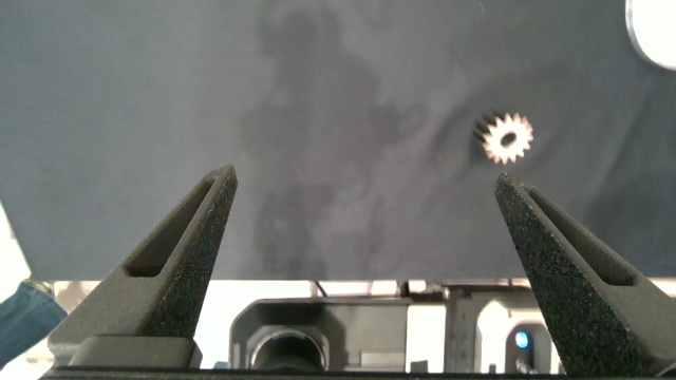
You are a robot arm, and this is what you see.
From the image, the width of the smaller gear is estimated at 43 mm.
